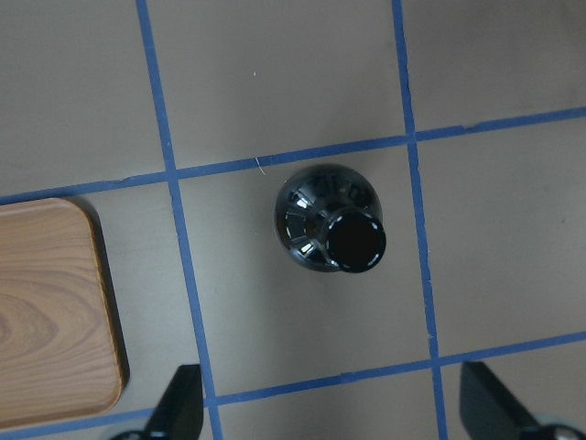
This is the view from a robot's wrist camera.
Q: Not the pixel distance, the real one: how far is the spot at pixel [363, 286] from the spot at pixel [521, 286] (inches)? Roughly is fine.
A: 7 inches
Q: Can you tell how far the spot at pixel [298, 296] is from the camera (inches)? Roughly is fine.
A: 17 inches
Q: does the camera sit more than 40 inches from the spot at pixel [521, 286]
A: No
